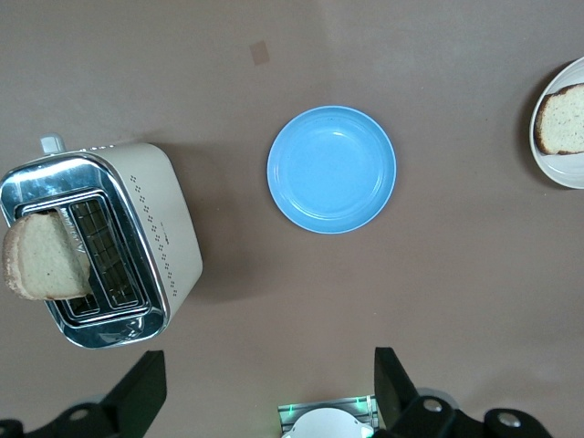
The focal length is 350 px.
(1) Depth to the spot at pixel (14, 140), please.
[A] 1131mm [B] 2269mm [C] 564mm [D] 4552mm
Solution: C
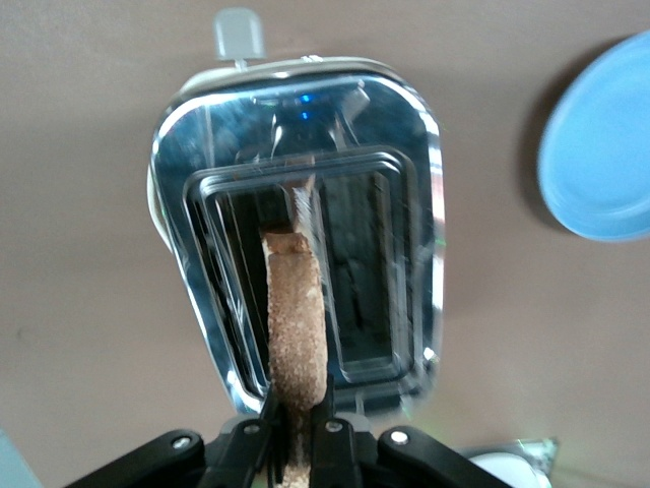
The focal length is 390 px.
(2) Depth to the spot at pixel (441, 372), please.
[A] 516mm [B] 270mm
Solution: A
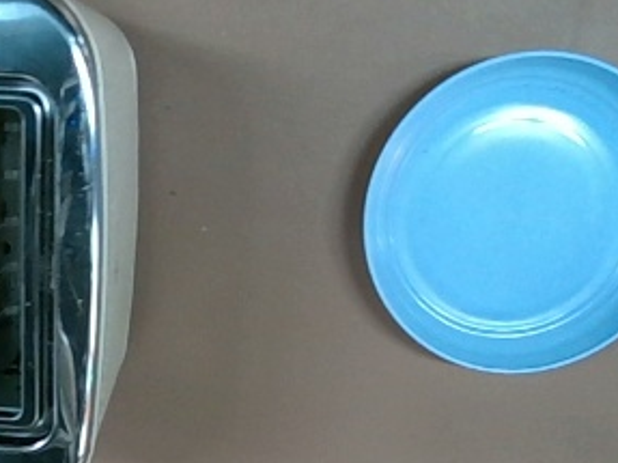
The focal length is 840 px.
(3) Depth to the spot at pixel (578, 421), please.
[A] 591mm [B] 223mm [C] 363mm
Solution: A
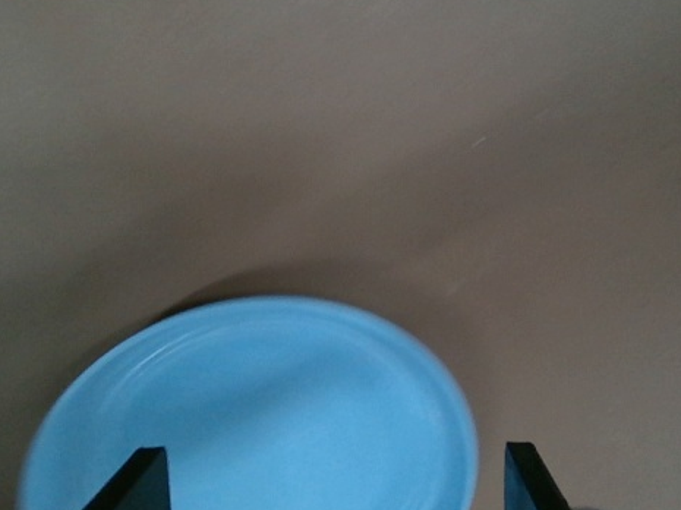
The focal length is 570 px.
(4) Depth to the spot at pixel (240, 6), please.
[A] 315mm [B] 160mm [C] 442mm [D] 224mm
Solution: D
